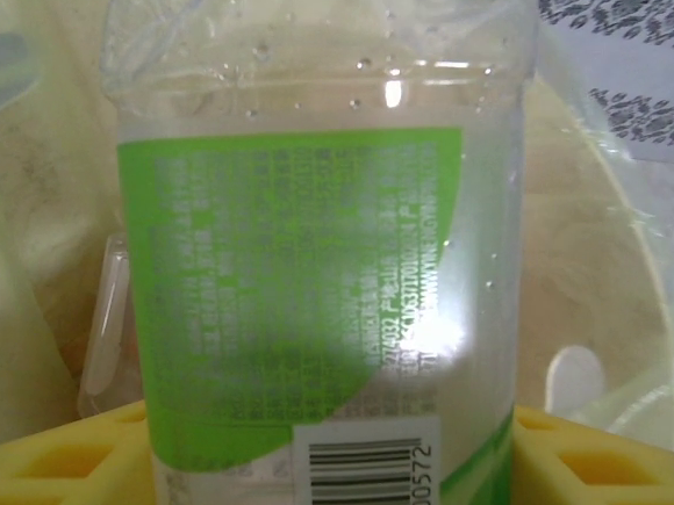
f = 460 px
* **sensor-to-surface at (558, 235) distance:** 7.1 inches
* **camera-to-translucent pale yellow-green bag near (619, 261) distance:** 6.2 inches
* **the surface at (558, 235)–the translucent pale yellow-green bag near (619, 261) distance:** 1.0 inches
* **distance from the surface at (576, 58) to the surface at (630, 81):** 3.3 inches
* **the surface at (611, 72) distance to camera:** 18.5 inches
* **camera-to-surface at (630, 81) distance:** 19.1 inches
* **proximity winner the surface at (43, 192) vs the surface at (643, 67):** the surface at (43, 192)
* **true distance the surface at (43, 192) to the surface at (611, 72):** 20.5 inches
